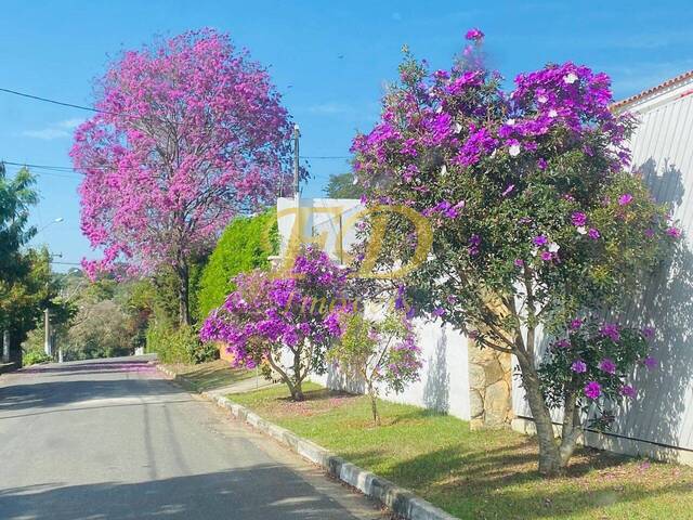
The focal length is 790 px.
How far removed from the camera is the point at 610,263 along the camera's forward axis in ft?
24.1

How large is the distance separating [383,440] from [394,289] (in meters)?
3.59

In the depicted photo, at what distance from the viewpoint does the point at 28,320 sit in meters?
45.2

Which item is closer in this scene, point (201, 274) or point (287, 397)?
point (287, 397)

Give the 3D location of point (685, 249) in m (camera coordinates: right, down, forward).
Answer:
(3.36, -0.10, 7.86)

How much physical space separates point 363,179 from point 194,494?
3794 mm

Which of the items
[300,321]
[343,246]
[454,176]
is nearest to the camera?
[454,176]

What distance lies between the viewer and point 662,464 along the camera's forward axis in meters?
7.96

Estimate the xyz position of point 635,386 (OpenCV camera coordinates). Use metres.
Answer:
(3.09, 1.35, 8.49)

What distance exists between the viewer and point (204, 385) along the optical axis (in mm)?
24719

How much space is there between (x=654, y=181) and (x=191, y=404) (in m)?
14.0

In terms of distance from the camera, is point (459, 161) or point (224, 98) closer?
point (459, 161)

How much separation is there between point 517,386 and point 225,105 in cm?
2183

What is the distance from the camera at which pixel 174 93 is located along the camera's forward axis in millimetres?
30203

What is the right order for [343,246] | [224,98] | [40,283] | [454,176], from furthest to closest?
[40,283], [224,98], [343,246], [454,176]

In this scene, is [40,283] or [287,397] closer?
[287,397]

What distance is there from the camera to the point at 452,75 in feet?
25.7

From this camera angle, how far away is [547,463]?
8.02 m

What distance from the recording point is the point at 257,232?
27.1 m

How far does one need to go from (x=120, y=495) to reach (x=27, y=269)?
70.5 feet

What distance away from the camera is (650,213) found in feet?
24.5

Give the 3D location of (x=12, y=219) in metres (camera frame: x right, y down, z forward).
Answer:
(-10.42, -1.27, 24.78)

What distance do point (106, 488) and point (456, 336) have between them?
6077 mm
